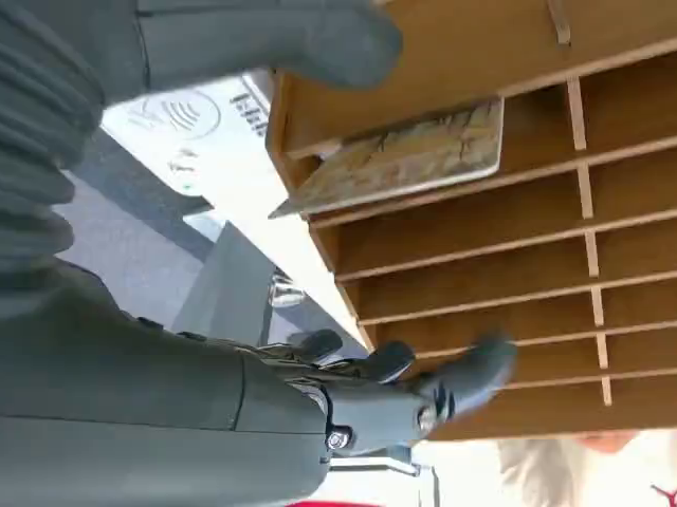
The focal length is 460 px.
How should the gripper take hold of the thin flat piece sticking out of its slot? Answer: Gently, by its protruding edge
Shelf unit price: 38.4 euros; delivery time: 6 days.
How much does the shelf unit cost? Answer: 38.4 euros
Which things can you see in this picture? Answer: I can see grey robot fingers, a brown rack of compartments, a thin patterned flat piece in one slot, a white surface with printed symbols, and a grey floor.
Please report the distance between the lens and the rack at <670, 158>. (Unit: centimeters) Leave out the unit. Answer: 14.5
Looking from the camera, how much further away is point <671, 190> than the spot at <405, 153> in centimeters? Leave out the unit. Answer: 2.5
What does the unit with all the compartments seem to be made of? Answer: It looks like it is made of wood or a wood-like board.
